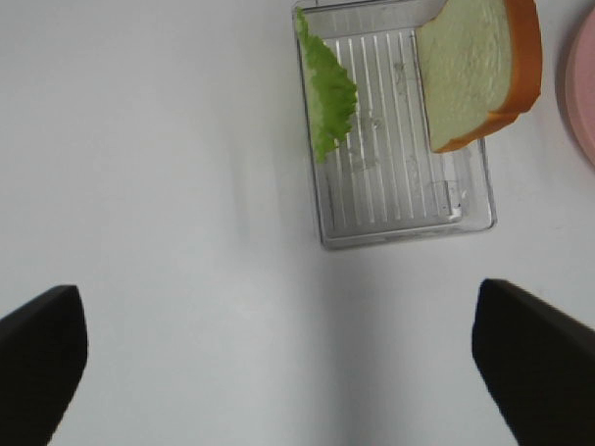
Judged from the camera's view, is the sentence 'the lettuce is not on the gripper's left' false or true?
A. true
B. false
A
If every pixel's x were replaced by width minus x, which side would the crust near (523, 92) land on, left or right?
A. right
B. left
B
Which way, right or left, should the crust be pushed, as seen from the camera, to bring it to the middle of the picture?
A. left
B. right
A
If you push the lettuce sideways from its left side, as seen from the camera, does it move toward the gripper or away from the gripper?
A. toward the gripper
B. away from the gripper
B
